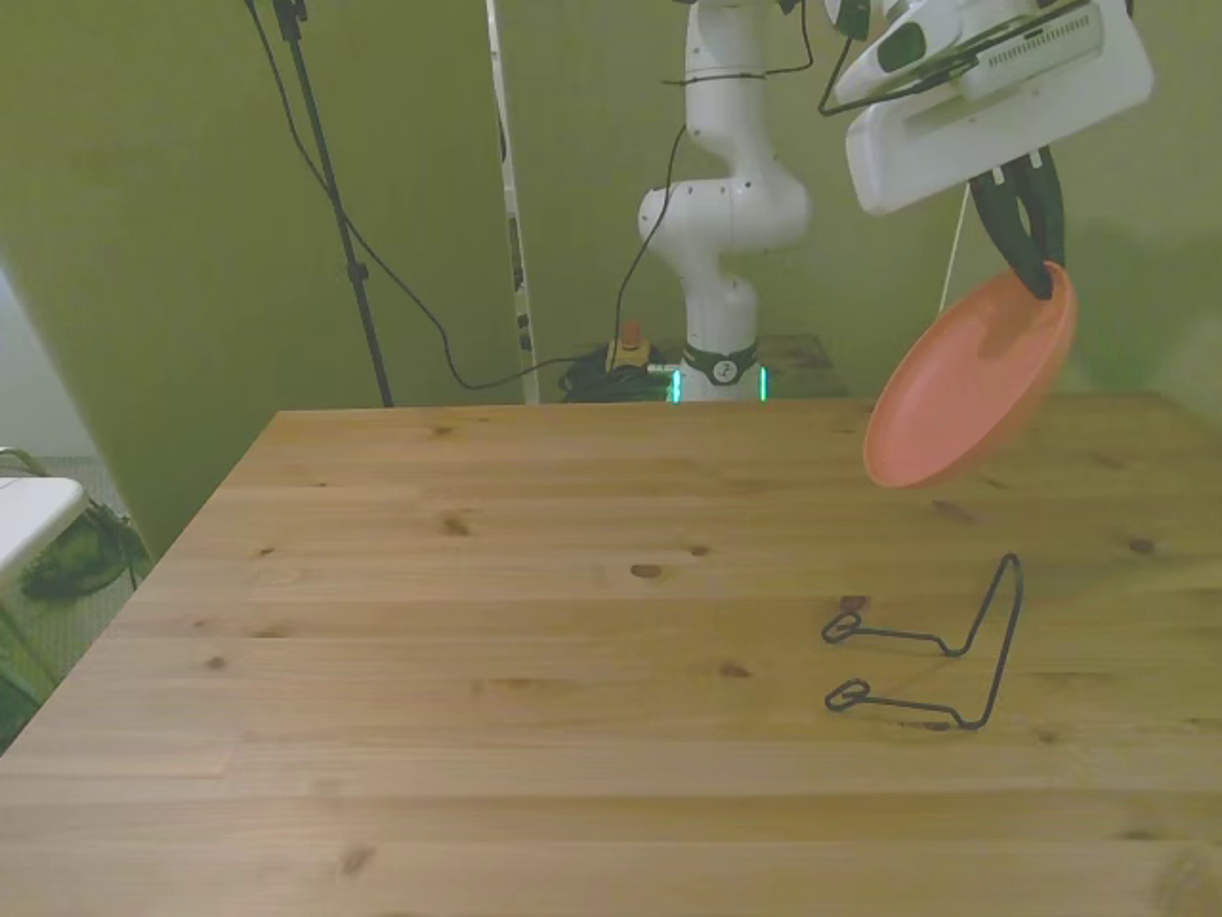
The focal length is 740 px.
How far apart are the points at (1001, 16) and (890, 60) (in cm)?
6.7
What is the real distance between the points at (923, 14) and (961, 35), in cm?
2.7
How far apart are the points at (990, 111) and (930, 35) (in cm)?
6.6
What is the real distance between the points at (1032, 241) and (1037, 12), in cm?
14.1
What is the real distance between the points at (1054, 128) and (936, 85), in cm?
8.7
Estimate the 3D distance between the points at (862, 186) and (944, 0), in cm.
11.4
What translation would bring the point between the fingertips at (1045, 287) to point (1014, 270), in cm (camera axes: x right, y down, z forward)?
-2.0, -1.3, 0.4
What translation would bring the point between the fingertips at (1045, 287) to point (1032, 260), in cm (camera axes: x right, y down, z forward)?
-1.7, -1.5, -1.4
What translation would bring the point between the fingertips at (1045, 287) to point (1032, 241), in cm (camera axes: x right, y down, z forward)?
-1.9, -2.8, -1.6
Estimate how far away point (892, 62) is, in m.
0.472
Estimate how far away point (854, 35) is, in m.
0.584
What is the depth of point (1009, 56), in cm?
47.5
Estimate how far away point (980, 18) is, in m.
0.459
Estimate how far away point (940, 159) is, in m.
0.496
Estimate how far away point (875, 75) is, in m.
0.475
